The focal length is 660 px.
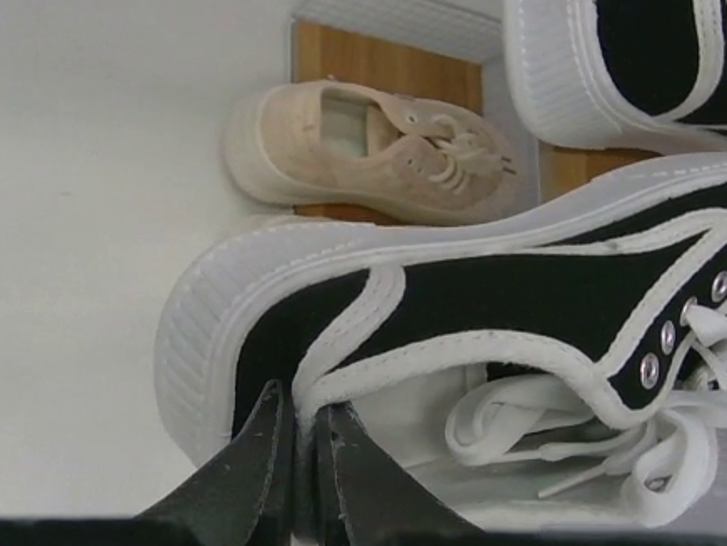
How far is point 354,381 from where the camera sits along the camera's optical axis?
12.8cm

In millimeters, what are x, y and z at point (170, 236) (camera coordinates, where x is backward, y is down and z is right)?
(-448, -25, -134)

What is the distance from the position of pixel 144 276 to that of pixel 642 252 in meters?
0.342

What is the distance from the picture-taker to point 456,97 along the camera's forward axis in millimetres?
590

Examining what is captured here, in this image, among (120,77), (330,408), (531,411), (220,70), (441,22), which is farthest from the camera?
(441,22)

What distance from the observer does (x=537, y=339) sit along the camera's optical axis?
5.73 inches

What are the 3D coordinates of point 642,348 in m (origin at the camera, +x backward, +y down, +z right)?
(-0.162, 0.018, 0.068)

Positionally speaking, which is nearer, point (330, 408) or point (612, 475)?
point (330, 408)

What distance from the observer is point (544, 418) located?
164mm

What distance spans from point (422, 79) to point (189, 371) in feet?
1.541

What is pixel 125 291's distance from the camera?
0.427 m

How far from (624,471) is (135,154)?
0.374 metres

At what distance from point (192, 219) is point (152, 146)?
57 mm

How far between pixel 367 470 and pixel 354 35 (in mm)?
496

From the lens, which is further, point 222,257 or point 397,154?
point 397,154

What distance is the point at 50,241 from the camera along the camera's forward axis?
40.3 cm

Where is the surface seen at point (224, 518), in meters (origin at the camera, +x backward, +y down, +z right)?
(-0.071, 0.027, -0.016)

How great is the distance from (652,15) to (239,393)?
0.636ft

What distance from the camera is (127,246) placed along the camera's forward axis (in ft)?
1.412

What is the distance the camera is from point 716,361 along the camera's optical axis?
0.192m

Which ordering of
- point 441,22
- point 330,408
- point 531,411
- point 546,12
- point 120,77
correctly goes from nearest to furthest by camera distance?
point 330,408, point 531,411, point 546,12, point 120,77, point 441,22

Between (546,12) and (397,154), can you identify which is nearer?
(546,12)

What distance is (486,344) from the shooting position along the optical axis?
0.140 m
